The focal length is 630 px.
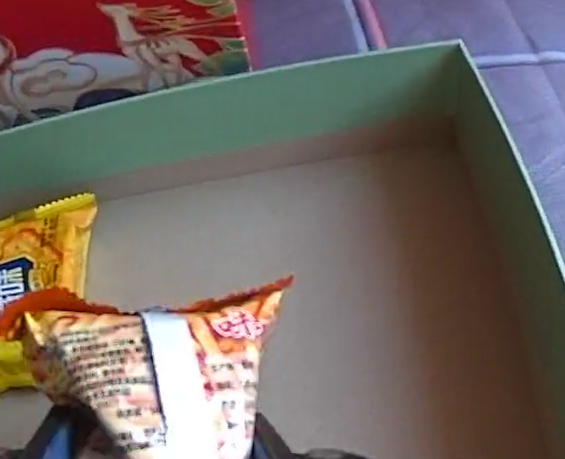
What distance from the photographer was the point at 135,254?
274 mm

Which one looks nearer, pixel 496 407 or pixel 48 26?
pixel 496 407

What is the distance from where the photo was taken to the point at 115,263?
0.272 metres

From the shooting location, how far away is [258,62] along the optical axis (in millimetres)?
330

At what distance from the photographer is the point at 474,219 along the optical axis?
0.846 feet

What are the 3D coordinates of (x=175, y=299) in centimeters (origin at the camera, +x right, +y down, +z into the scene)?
(-4.4, 2.9, 25.7)

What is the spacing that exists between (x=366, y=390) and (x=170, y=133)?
0.135 m

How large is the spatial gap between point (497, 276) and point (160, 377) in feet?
0.531

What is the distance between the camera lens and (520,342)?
0.733 feet

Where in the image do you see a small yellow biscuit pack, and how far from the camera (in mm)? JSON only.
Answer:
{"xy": [57, 240], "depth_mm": 257}

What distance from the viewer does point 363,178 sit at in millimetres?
279

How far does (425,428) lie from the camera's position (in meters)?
0.212

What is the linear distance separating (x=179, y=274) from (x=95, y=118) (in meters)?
0.076

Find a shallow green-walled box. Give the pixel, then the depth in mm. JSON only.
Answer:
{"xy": [523, 193], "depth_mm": 205}

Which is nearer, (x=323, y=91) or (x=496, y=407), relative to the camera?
(x=496, y=407)

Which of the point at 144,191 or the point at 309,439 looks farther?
the point at 144,191

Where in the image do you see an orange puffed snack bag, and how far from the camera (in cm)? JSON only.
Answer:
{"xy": [167, 392], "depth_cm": 12.3}

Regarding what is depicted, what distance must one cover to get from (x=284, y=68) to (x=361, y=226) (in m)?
0.073

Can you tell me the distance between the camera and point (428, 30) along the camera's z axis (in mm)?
342

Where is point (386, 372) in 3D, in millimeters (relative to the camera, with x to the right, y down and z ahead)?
(39, 52, 227)
